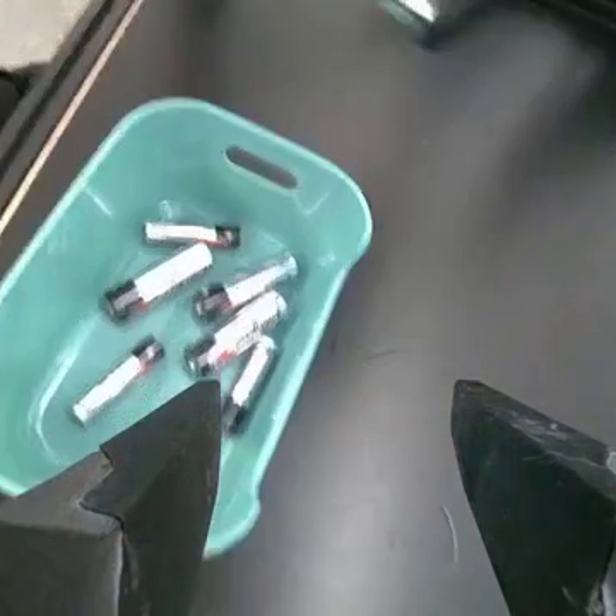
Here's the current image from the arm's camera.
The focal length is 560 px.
Looking at the image, is the teal tray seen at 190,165 situated on the gripper's left or right?
A) right
B) left

B

Up or down in the image to point at the teal tray?
A) up
B) down

A

How distant is the Duracell battery seen at 151,284 from the gripper fingertips?
A) 3.3 inches
B) 6.1 inches
C) 1.8 inches

B

How far should I advance the hand so its fingertips are level with the teal tray?
A) 6.9 inches
B) 3.3 inches

A

